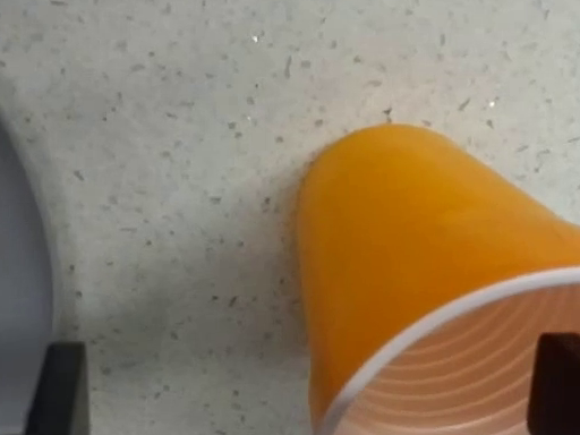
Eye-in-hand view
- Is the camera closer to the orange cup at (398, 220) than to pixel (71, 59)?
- Yep
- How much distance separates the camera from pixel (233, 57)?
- Approx. 24.7 cm
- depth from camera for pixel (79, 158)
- Approx. 25.2 cm
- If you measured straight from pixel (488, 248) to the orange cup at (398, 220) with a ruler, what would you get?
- Approx. 3.0 cm
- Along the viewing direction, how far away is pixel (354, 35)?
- Approx. 25.1 cm
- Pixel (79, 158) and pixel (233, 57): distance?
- Approx. 5.6 cm
